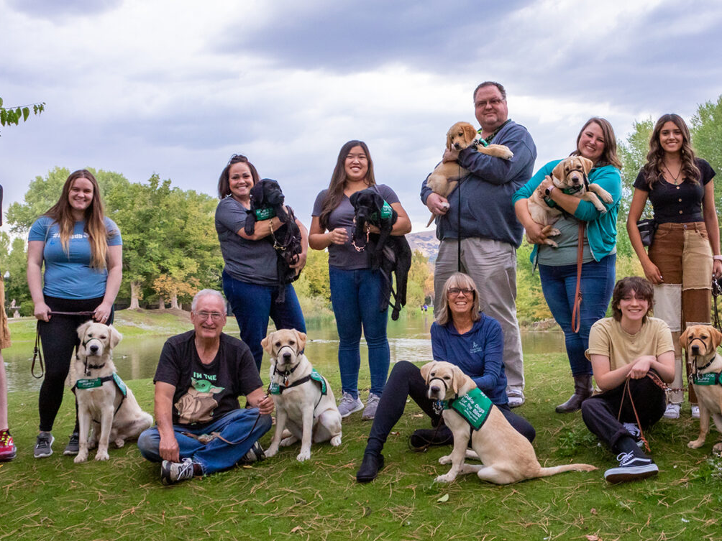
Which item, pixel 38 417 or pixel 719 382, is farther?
pixel 38 417

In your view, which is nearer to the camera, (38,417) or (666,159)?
(666,159)

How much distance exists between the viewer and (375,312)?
5088 millimetres

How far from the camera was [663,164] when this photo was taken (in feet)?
14.7

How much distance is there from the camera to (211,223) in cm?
3669

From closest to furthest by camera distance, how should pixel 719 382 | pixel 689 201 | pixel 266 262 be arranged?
pixel 719 382 < pixel 689 201 < pixel 266 262

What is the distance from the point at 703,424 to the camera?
3.91m

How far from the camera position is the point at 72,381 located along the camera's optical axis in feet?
16.1

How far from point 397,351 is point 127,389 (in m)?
12.3

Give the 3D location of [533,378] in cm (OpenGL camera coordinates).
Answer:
(168, -105, -690)

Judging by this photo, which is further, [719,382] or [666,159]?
[666,159]

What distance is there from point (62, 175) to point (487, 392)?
51.1 metres

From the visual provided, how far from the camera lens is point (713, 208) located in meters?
4.60

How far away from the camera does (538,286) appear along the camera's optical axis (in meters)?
32.1

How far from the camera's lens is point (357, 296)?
5150 mm

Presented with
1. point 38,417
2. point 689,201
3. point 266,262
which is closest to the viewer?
point 689,201

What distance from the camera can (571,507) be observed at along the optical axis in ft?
11.0

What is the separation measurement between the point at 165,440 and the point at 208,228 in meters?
32.5

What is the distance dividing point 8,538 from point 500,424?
2454 millimetres

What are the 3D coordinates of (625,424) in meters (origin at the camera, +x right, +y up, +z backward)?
(1.50, -0.88, -3.95)

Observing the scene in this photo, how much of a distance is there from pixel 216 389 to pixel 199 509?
825 millimetres

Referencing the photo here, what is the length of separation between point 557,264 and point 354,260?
139cm

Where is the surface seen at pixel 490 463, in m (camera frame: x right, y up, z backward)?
(0.68, -1.01, -3.73)
